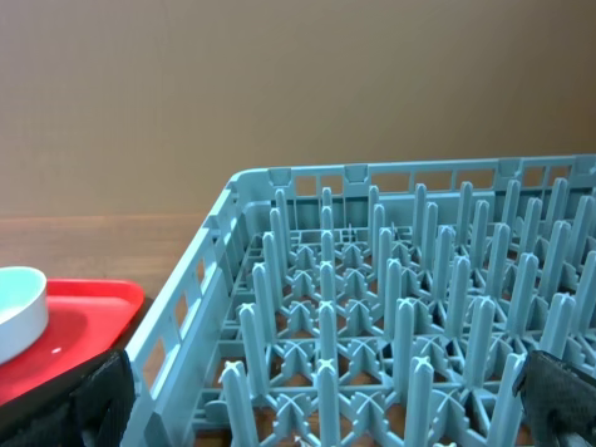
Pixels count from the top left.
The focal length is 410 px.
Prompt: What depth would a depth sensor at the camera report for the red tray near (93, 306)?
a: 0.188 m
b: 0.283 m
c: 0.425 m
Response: c: 0.425 m

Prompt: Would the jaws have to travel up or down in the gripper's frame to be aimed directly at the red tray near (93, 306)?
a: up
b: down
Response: b: down

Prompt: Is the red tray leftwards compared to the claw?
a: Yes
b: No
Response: a: Yes

